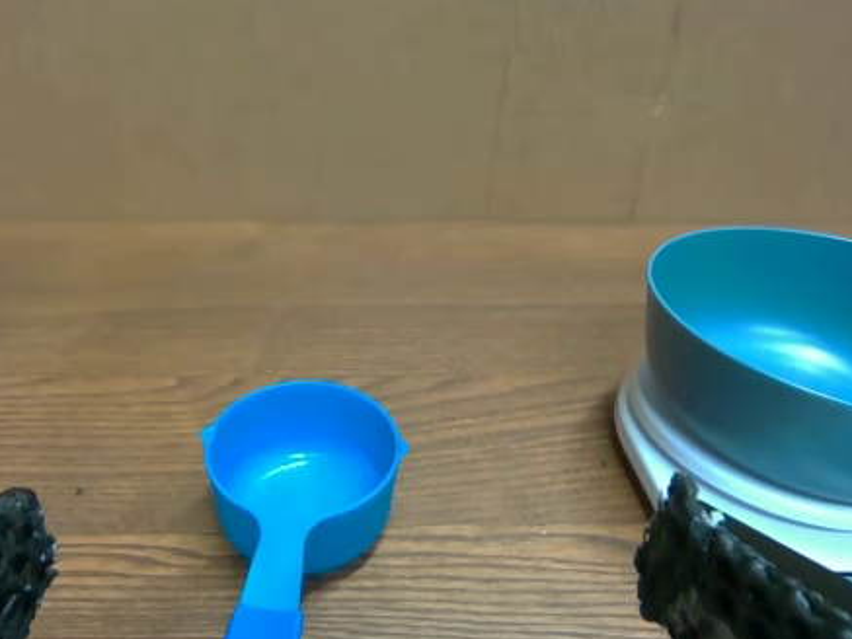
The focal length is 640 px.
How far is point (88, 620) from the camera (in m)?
0.257
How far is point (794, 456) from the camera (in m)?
0.254
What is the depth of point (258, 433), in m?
0.313
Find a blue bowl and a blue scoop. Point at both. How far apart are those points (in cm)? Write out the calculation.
Blue bowl: pixel (815, 330), depth ≈ 35.7 cm
Blue scoop: pixel (305, 443), depth ≈ 32.7 cm
Offset in the image plane ≈ 29.3 cm
Depth offset = 35.7 − 32.7 = 3.0 cm
Straight-line distance = √(offset in the image plane² + depth offset²) = √(29.3² + 3.0²) = 29.5 cm
